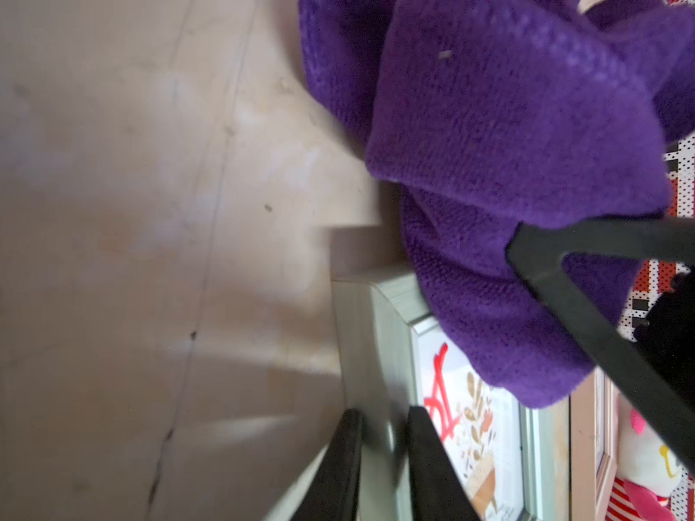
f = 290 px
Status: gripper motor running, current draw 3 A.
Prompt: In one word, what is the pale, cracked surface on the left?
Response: Wall

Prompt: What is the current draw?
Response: The current draw is 3 A.

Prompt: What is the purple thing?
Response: A crumpled cloth

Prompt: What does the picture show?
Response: A purple cloth hangs over a framed picture beside a pale, cracked surface, with dark gripper parts in front and patterned fabric at the right.

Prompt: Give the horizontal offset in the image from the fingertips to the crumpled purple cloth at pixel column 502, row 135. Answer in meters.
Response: 0.027 m to the right

